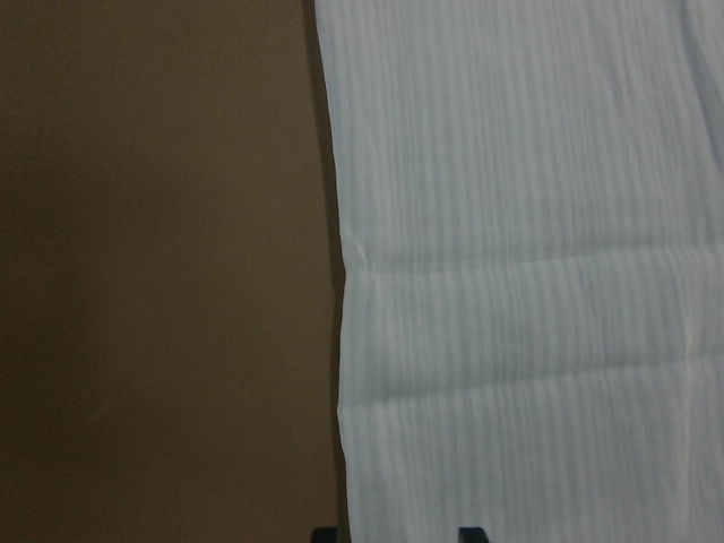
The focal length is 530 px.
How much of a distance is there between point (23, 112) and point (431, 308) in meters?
0.158

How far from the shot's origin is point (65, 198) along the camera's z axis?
0.180 meters

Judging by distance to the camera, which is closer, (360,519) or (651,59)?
(360,519)

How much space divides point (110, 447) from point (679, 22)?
26.3 centimetres

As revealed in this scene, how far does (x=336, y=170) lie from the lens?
18.9 cm

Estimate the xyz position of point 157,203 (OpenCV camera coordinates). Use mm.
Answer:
(-71, -25, 182)

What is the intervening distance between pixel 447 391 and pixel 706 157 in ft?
0.441

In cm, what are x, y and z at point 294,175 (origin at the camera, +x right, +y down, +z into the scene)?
(-2.4, -3.5, 18.7)

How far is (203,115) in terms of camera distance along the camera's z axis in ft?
0.617

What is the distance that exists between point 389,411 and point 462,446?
2.7 cm

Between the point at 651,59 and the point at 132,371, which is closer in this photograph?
the point at 132,371

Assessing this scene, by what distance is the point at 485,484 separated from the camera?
0.176 meters

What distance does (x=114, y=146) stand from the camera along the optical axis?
0.184 metres

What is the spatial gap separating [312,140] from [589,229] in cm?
10.6

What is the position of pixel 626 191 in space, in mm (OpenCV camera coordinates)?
(98, -31, 196)

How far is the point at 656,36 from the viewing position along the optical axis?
20.7cm

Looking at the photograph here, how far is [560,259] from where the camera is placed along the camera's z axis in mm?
190

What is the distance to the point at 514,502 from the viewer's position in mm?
176

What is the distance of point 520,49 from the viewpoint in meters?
0.202

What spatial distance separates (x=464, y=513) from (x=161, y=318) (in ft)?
0.393

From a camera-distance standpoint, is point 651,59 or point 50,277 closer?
point 50,277
